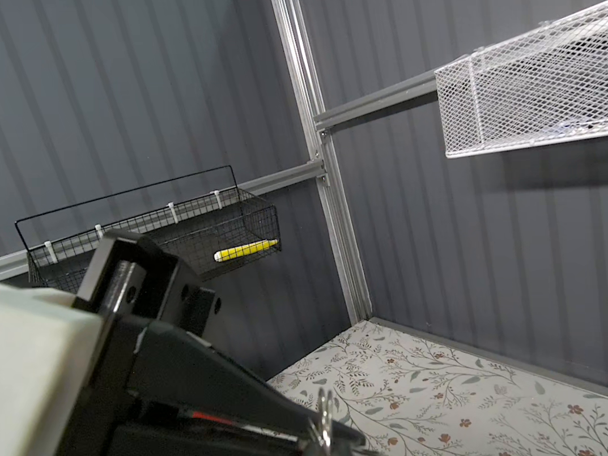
**Question:** which of the point at [558, 261] and the point at [58, 405] does the camera see from farther away
**Answer:** the point at [558, 261]

**Question:** Depth-wise, which is further back, the point at [308, 225] or the point at [43, 125]?
**Answer:** the point at [308, 225]

**Question:** Between the point at [58, 405] and the point at [308, 225], what's the distance? Roughly is fine. Spell it out.
**Answer:** thirty-four inches

**Question:** At what distance from the camera does the point at [583, 370] appear? Roughly is fine. Spell it out.
**Answer:** twenty-two inches

